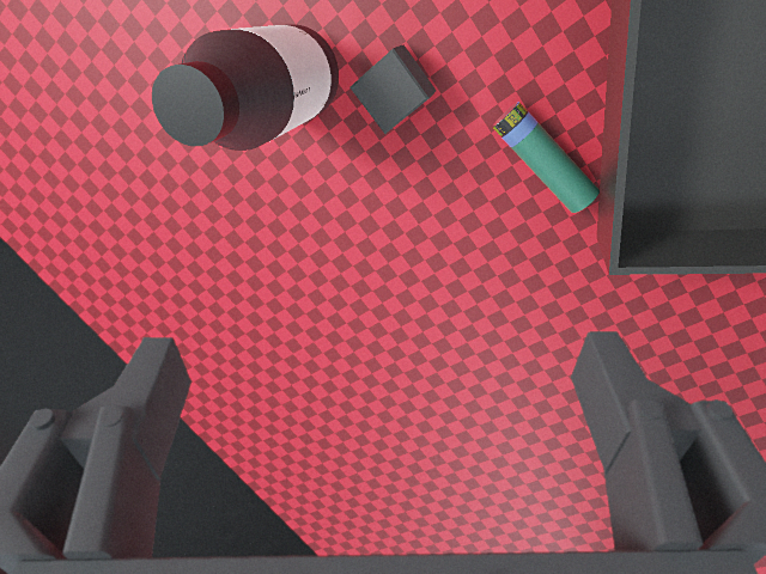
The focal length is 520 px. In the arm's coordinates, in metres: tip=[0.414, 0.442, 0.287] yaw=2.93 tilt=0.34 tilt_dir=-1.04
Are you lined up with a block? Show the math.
Block: pixel (393, 89)
Spot straight below the gripper: (455, 169)
Offset right in the image ≈ -0.030 m
Offset up in the image ≈ 0.047 m
Image right, in the arm's axes = (cos(yaw), sin(yaw)) = (cos(2.93), sin(2.93)) = (-0.978, 0.210)
Image up, in the arm's axes = (-sin(yaw), cos(yaw)) = (-0.210, -0.978)
Move = offset right × image right + offset up × image up = -0.030 × (-0.978, 0.210) + 0.047 × (-0.210, -0.978) = (0.019, -0.052) m
Goal = tip + move = (0.414, 0.442) + (0.019, -0.052) = (0.433, 0.390) m
Distance to move = √(0.019² + (-0.052)²) = 0.055 m
Lined up (within 0.02 m)? 0.055 ≥ 0.02, so no
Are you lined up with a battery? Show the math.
Battery: pixel (546, 158)
Spot straight below the gripper: (455, 169)
Offset right in the image ≈ 0.048 m
Offset up in the image ≈ 0.013 m
Image right, in the arm's axes = (cos(yaw), sin(yaw)) = (cos(2.93), sin(2.93)) = (-0.978, 0.210)
Image up, in the arm's axes = (-sin(yaw), cos(yaw)) = (-0.210, -0.978)
Move = offset right × image right + offset up × image up = 0.048 × (-0.978, 0.210) + 0.013 × (-0.210, -0.978) = (-0.050, -0.003) m
Goal = tip + move = (0.414, 0.442) + (-0.050, -0.003) = (0.364, 0.439) m
Distance to move = √((-0.050)² + (-0.003)²) = 0.050 m
Lined up (within 0.02 m)? 0.050 ≥ 0.02, so no
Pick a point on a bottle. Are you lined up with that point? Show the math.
Bottle: pixel (245, 86)
Spot straight below the gripper: (455, 169)
Offset right in the image ≈ -0.077 m
Offset up in the image ≈ 0.055 m
Image right, in the arm's axes = (cos(yaw), sin(yaw)) = (cos(2.93), sin(2.93)) = (-0.978, 0.210)
Image up, in the arm's axes = (-sin(yaw), cos(yaw)) = (-0.210, -0.978)
Move = offset right × image right + offset up × image up = -0.077 × (-0.978, 0.210) + 0.055 × (-0.210, -0.978) = (0.064, -0.070) m
Goal = tip + move = (0.414, 0.442) + (0.064, -0.070) = (0.478, 0.372) m
Distance to move = √(0.064² + (-0.070)²) = 0.095 m
Lined up (within 0.02 m)? 0.095 ≥ 0.02, so no
